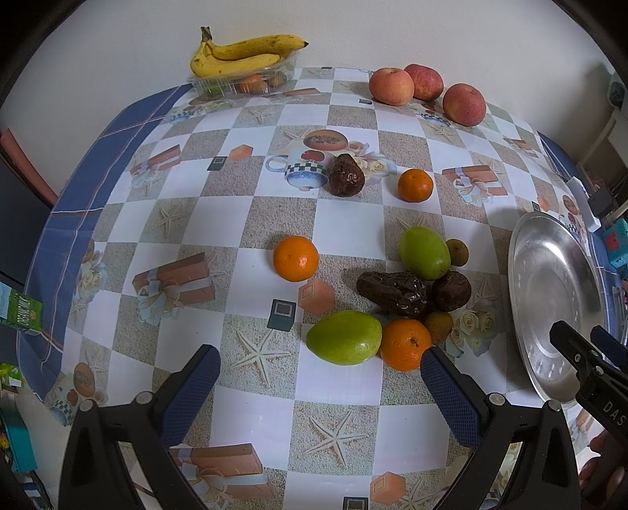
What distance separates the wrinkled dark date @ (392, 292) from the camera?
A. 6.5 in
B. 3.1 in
A

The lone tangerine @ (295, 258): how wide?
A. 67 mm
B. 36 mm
B

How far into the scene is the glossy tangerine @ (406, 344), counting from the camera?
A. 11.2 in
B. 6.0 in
B

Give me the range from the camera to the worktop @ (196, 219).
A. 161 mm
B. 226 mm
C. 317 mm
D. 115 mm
B

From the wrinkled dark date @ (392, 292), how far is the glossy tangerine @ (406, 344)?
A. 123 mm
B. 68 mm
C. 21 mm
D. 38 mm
D

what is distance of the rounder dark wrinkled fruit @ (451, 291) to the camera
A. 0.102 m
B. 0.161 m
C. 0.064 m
B

